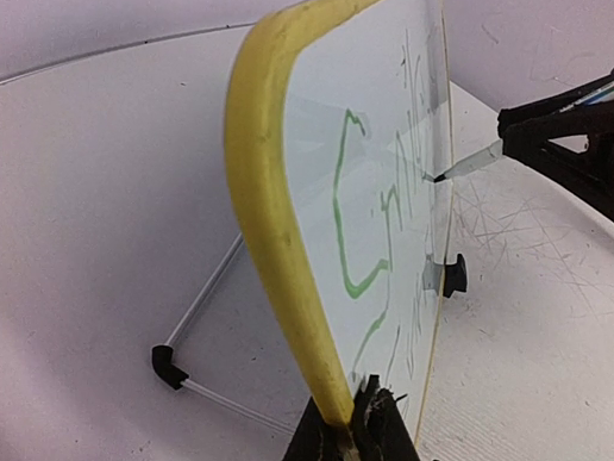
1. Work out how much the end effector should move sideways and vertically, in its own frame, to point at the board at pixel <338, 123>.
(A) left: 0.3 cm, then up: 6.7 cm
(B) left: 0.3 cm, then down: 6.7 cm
A
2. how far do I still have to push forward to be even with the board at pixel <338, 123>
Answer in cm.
1.5 cm
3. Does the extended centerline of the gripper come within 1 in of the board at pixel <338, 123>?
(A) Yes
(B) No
B
